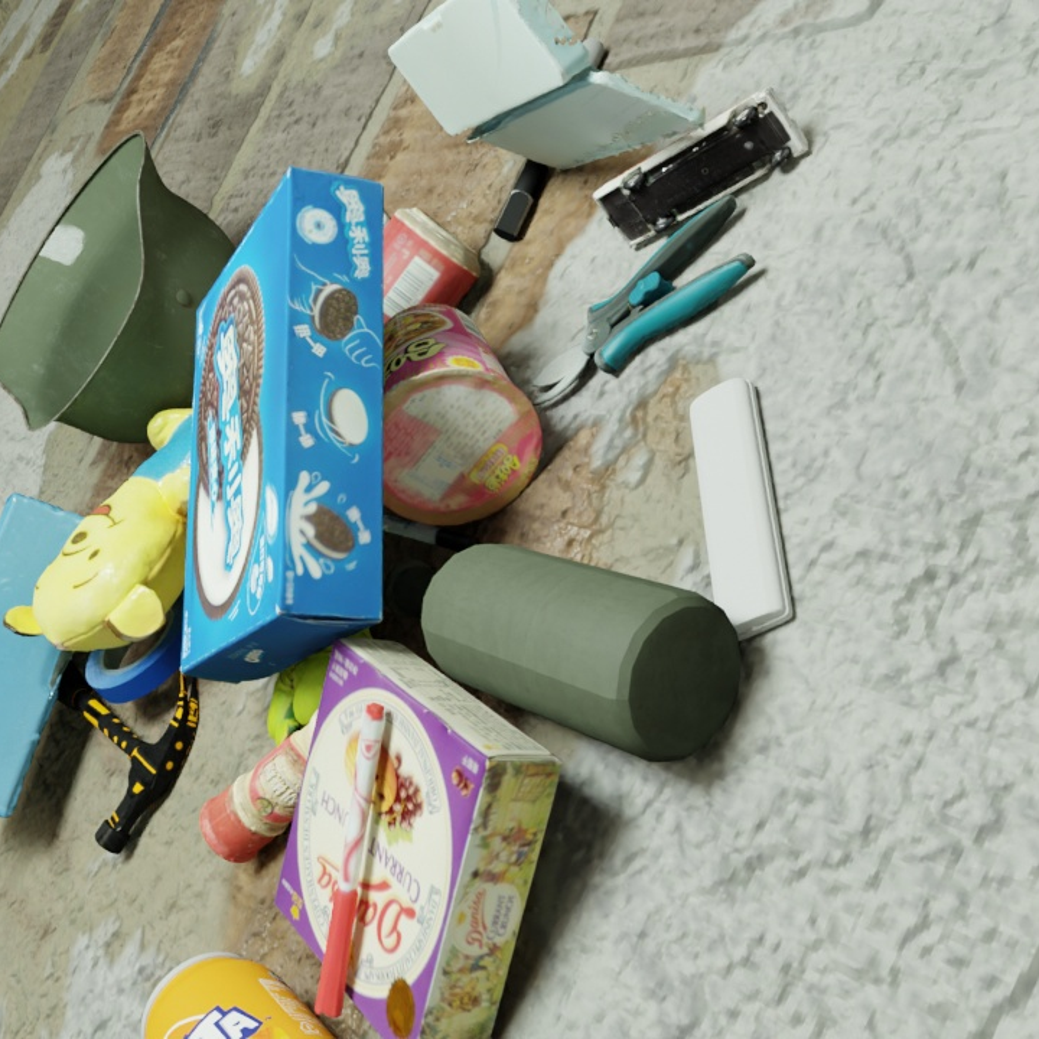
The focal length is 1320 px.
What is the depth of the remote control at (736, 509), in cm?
58.9
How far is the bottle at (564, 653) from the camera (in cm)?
61.3
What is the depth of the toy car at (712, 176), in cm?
69.6
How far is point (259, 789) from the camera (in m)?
0.71
